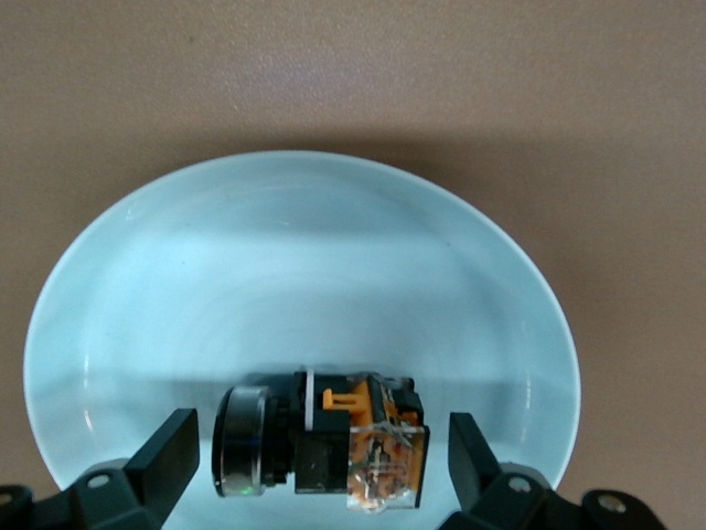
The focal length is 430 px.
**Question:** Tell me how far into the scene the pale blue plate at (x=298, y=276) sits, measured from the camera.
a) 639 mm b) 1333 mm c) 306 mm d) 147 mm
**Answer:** d)

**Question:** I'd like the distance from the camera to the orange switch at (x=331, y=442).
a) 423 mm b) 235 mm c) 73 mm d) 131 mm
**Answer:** d)

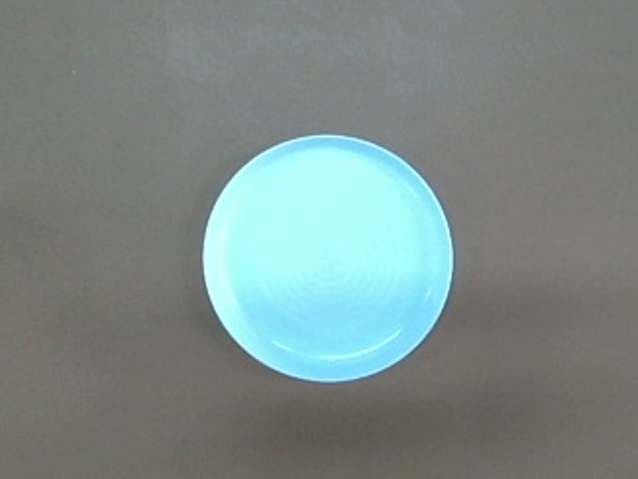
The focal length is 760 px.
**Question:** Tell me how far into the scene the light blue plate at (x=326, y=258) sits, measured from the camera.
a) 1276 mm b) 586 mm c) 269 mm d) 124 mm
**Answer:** b)

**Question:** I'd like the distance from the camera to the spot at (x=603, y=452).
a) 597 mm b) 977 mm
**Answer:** a)

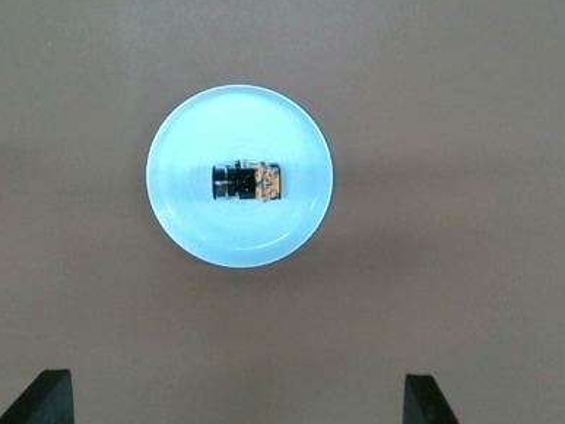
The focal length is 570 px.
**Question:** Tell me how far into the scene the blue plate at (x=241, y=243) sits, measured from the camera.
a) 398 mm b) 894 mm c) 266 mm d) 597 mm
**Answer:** d)

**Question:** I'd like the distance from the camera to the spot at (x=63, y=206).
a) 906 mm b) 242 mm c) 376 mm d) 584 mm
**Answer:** d)

